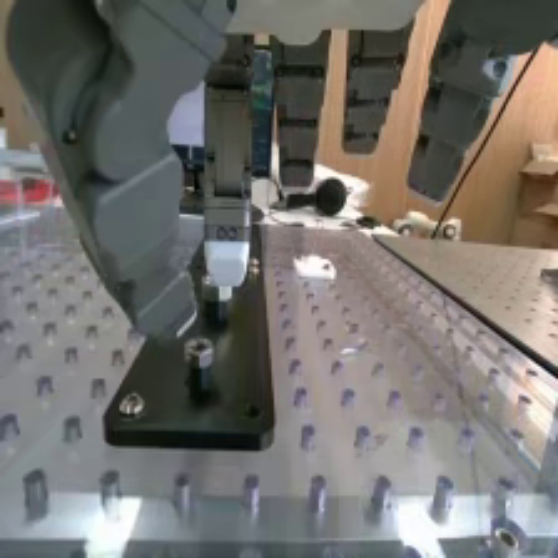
**I want the one farther from the camera, the point at (467,183) or the point at (539,349).**
The point at (467,183)

**Estimate the distance between the camera and the point at (75,108). (in millimeters)**
62 millimeters

**What's the distance to the point at (282,220) from the camera position? (in millimeters)**
1028 millimeters

